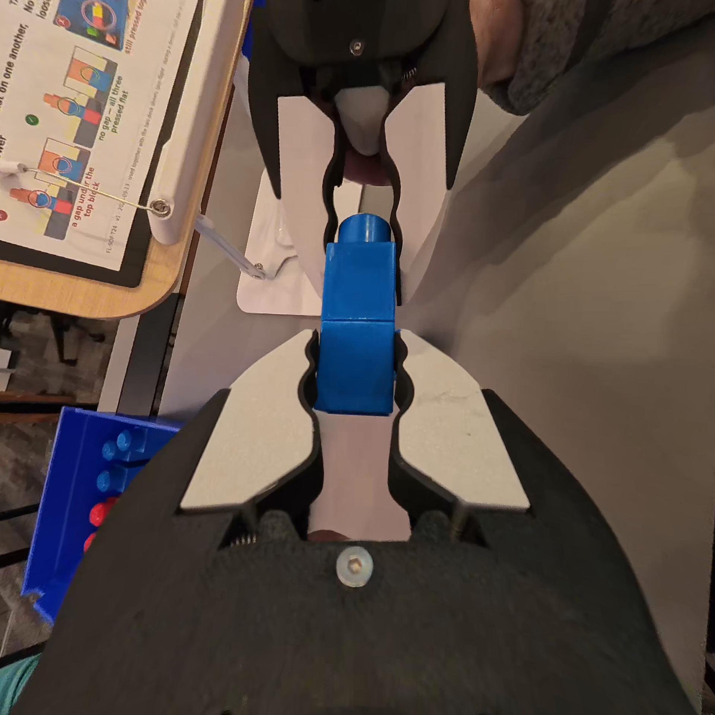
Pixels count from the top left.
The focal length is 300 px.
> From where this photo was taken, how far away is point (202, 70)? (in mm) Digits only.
197
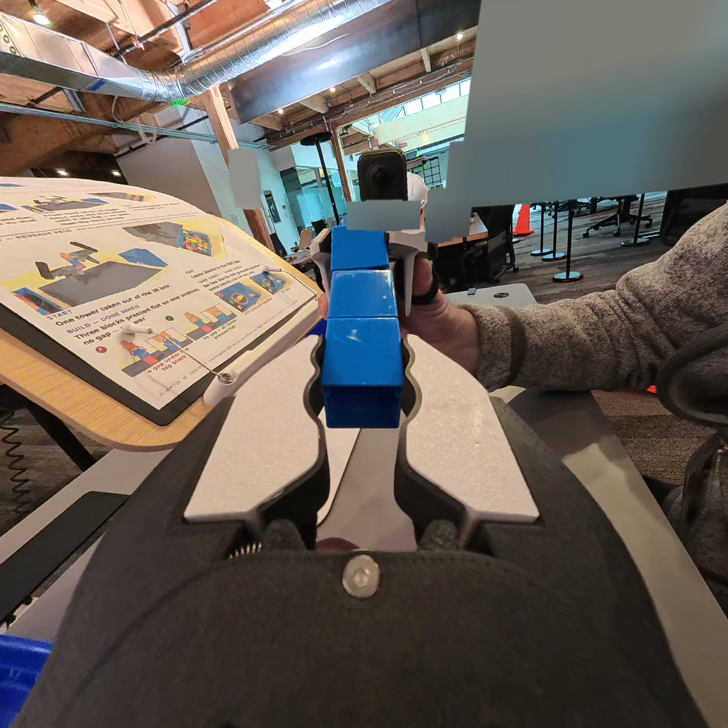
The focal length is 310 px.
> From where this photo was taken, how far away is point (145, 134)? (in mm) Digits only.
4824
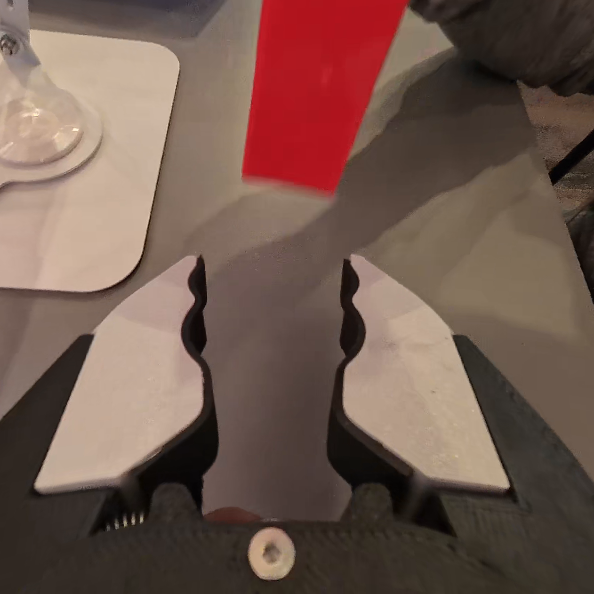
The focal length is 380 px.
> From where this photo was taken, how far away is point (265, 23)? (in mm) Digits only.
84
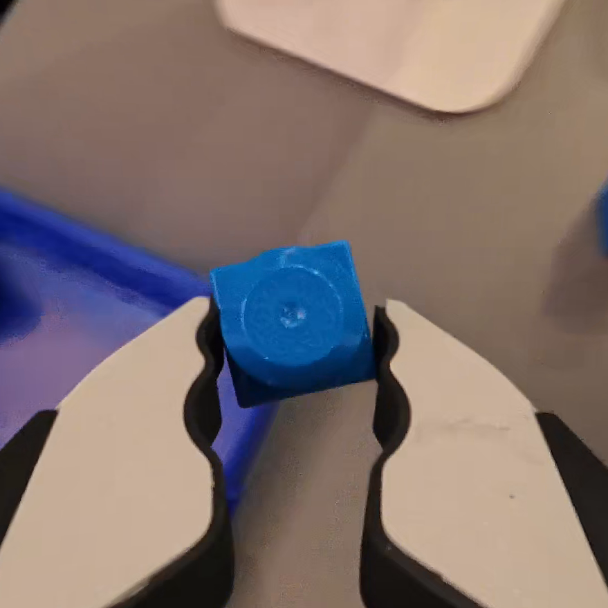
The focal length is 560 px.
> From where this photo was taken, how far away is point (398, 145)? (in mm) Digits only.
286
